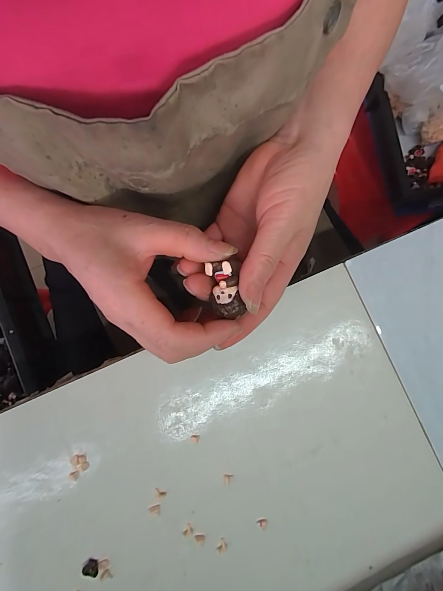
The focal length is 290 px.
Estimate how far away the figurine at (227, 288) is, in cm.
18.9
